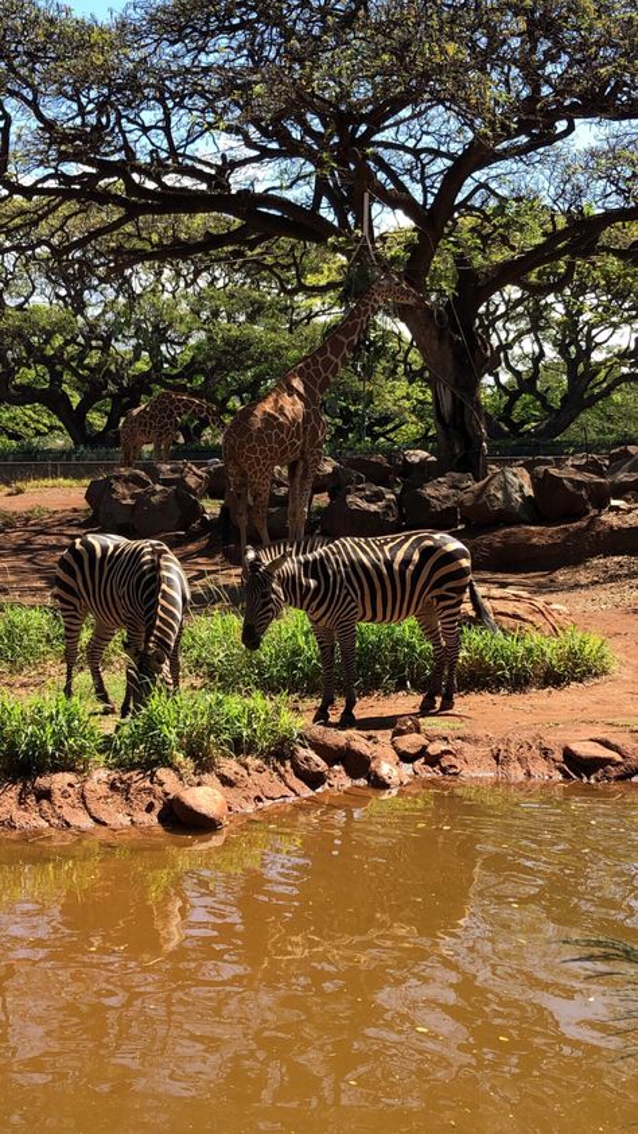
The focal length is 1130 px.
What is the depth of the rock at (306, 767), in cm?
778.9
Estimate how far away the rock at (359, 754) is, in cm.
799.6
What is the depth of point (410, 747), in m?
8.297
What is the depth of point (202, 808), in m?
6.883
